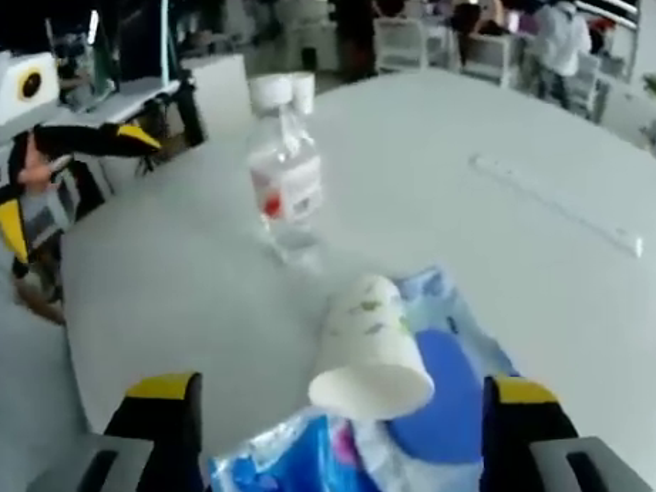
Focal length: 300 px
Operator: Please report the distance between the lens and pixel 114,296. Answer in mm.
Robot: approx. 292 mm
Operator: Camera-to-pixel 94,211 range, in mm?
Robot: approx. 444 mm
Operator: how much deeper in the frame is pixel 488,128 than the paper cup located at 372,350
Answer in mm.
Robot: approx. 364 mm
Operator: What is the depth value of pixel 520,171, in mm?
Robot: approx. 395 mm
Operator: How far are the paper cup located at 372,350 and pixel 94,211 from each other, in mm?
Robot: approx. 565 mm
